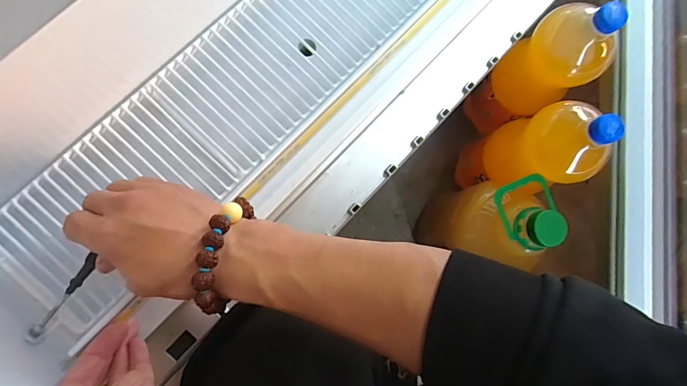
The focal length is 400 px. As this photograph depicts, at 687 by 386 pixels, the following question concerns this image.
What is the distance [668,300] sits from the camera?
16.94 inches

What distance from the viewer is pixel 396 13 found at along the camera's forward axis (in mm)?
413

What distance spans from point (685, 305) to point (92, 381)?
57.6 cm

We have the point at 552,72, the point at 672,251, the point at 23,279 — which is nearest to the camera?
the point at 23,279

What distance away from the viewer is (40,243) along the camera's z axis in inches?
14.01

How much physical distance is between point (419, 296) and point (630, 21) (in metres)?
0.458

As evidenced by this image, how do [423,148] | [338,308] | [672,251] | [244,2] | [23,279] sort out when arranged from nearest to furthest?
[338,308] → [23,279] → [244,2] → [672,251] → [423,148]

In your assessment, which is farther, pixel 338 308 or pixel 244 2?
pixel 244 2

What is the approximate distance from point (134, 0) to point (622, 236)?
0.563 metres

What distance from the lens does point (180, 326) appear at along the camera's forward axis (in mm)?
435

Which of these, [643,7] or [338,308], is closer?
[338,308]

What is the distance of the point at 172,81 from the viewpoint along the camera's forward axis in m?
0.383

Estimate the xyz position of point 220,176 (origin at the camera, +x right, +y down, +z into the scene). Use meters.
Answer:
(-0.115, -0.015, 0.376)

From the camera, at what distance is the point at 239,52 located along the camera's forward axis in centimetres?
39.5

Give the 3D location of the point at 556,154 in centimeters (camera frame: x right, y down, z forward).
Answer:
(24.7, -4.4, 46.0)

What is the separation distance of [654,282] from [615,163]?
136mm

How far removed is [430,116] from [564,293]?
322 mm

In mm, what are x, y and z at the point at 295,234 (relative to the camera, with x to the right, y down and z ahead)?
(-34, 29, 285)

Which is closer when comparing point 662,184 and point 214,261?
point 214,261

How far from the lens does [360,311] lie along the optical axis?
0.247 meters

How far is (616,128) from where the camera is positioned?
395 millimetres

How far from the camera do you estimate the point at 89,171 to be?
1.202 ft

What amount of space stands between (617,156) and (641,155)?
22 mm
